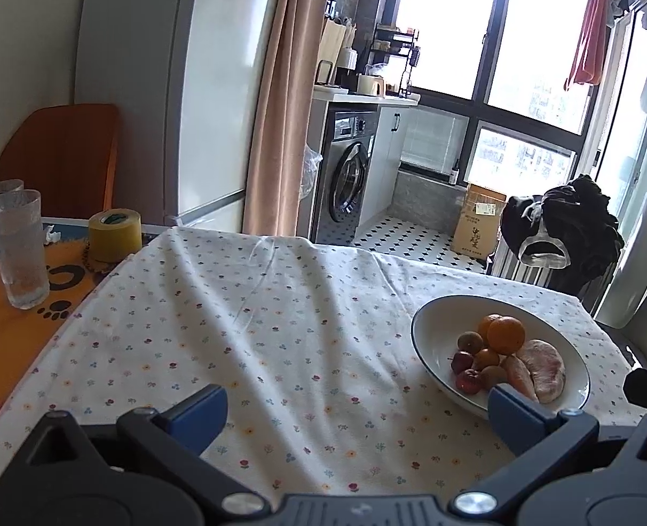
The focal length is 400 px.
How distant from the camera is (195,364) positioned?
347 millimetres

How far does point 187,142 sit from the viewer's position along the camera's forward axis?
0.971 meters

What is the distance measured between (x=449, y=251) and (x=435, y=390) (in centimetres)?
230.8

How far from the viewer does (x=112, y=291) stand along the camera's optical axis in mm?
414

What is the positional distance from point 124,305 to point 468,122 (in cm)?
274.2

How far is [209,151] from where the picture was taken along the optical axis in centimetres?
106.6

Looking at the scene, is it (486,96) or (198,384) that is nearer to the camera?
(198,384)

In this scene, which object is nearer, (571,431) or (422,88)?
(571,431)

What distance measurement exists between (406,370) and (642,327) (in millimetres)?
1159

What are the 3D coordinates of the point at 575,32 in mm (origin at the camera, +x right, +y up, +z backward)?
(1626, 1607, -1937)

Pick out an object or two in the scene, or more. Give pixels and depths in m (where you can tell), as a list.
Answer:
- yellow tape roll (114, 235): 0.482 m
- white bowl (433, 322): 0.418 m
- cloth stand drinking glasses (17, 252)

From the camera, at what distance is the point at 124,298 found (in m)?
0.411

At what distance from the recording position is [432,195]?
279.5cm

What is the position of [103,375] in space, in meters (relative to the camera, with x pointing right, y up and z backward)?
(-0.202, -0.097, -0.311)

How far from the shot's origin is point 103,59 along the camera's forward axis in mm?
942

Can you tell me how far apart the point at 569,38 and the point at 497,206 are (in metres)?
1.337

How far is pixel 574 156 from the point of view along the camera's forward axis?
2.315m

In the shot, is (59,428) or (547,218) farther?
(547,218)
